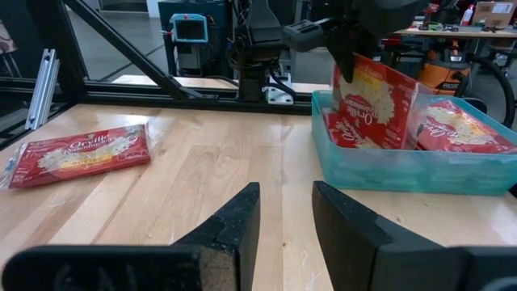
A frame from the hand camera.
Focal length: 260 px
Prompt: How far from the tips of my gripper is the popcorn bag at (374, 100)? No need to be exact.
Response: ~26 centimeters.

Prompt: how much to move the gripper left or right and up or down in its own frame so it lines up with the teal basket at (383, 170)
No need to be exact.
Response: 14 centimeters to the right, 8 centimeters down.

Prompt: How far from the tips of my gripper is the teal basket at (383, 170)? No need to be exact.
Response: ~25 centimeters.

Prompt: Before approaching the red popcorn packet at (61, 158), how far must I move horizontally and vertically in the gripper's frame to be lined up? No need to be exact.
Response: 28 centimeters to the left, 8 centimeters down.

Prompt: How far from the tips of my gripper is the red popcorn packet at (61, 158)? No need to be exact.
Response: ~37 centimeters.

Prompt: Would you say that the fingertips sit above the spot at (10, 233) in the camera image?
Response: Yes.

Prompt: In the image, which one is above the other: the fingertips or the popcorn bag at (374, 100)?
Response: The popcorn bag at (374, 100).

